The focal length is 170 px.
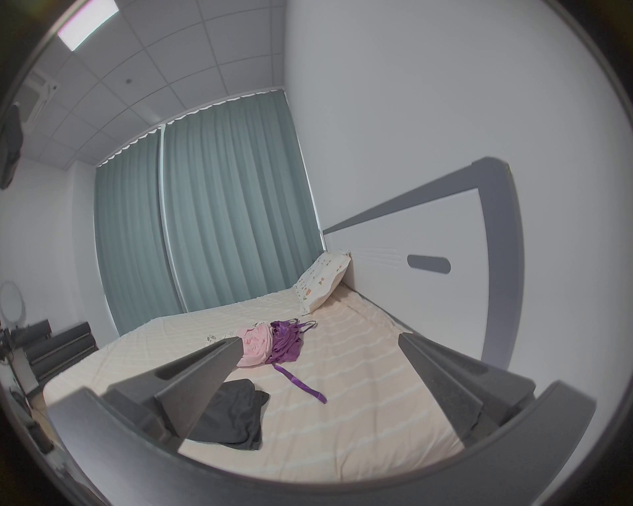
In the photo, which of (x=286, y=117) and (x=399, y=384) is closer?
(x=399, y=384)

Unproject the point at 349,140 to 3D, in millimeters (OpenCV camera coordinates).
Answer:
(146, -487, 647)

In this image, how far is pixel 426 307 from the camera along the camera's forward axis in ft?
1.363

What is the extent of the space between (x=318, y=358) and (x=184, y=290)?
77.65 inches

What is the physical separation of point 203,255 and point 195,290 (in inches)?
17.24

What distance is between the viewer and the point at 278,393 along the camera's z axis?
400mm

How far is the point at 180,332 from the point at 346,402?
122.0 centimetres

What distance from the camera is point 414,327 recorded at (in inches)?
19.19

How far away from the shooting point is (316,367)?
48.4cm

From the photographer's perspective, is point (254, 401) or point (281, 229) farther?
point (281, 229)

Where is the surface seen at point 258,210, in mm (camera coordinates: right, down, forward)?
(-635, -481, 1811)

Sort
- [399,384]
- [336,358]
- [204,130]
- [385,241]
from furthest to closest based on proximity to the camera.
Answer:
[204,130] → [385,241] → [336,358] → [399,384]

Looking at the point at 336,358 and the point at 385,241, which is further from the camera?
the point at 385,241

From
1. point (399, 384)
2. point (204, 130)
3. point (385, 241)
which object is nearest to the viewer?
point (399, 384)

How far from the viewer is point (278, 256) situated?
6.207 feet

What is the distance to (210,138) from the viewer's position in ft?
5.447

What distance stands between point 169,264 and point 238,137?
173.4cm

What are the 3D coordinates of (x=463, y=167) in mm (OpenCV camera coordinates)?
(267, -156, 230)

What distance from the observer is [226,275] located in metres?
1.789

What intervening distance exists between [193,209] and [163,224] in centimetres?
46.2

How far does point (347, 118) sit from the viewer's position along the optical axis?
0.601 m

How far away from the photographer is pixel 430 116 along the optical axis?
0.253 meters

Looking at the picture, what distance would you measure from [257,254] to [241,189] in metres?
0.754
